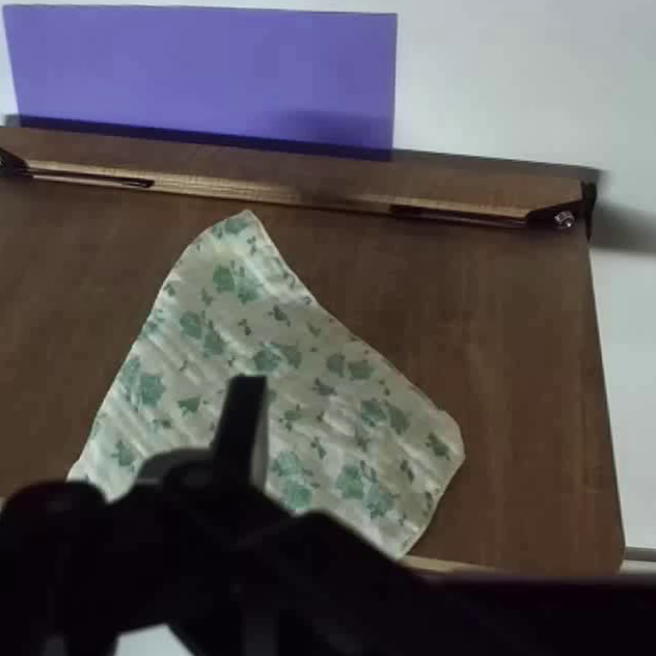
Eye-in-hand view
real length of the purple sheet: 0.258 m.
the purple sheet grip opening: 0.079 m.
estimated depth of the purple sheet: 0.498 m.
